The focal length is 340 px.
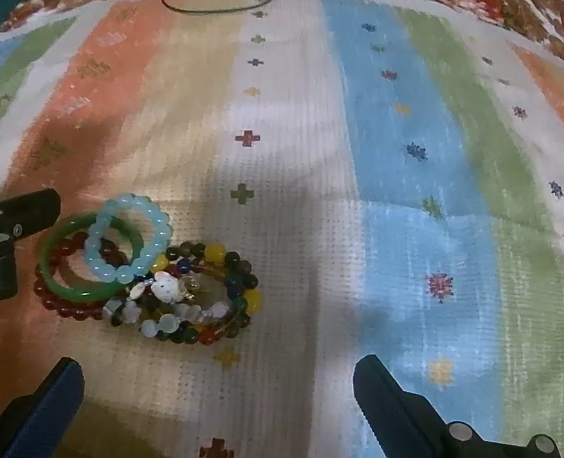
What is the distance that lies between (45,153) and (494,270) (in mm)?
396

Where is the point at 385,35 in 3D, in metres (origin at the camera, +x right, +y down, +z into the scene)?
(0.141, -0.249, 0.378)

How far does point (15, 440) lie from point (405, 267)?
22.4 cm

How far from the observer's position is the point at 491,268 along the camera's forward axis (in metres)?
0.223

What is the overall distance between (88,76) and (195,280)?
28.7 centimetres

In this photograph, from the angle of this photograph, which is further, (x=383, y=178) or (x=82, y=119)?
(x=82, y=119)

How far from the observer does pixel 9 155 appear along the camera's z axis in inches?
10.17

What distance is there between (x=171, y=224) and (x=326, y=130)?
0.147 meters

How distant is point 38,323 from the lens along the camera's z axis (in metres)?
0.184

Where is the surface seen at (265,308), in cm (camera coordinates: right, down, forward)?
(-0.9, 4.7, 20.2)

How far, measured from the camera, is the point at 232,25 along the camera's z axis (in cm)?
36.7

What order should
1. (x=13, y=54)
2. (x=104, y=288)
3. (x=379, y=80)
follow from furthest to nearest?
(x=13, y=54) → (x=379, y=80) → (x=104, y=288)

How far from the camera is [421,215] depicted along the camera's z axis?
0.239 m

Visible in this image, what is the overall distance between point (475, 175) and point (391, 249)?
0.123 m

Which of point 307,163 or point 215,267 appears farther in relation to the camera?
point 307,163

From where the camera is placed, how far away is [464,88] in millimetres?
337

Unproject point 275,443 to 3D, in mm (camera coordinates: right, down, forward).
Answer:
(0, 117, 163)

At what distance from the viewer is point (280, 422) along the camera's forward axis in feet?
0.554

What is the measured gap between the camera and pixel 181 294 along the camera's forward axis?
0.201 metres

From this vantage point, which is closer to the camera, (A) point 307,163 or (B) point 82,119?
(A) point 307,163

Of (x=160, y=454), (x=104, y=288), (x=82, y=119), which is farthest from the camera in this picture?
(x=82, y=119)

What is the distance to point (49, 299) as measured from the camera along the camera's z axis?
0.192m

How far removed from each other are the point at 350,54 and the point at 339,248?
24.5 cm
